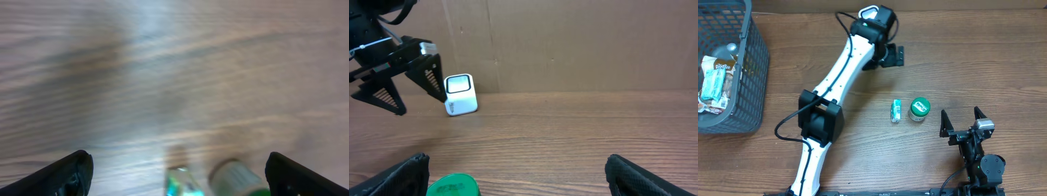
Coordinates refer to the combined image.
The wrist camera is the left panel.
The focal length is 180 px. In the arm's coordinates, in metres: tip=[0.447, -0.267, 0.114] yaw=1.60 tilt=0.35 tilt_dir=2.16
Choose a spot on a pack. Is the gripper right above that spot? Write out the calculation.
Pack: pixel (183, 186)
Spot straight below the gripper: (144, 100)
Error right in the image ≈ 0.038 m
Error up in the image ≈ -0.101 m
Image right, in the arm's axes = (cos(yaw), sin(yaw)) = (cos(1.60), sin(1.60)) = (-0.029, 1.000)
Image up, in the arm's axes = (-sin(yaw), cos(yaw)) = (-1.000, -0.029)
Move = error right × image right + error up × image up = 0.038 × (-0.029, 1.000) + (-0.101) × (-1.000, -0.029) = (0.100, 0.041) m
Goal = tip + move = (0.447, -0.267) + (0.100, 0.041) = (0.547, -0.226) m
Distance to move = √(0.100² + 0.041²) = 0.108 m
Lined up (within 0.02 m)? 0.108 ≥ 0.02, so no
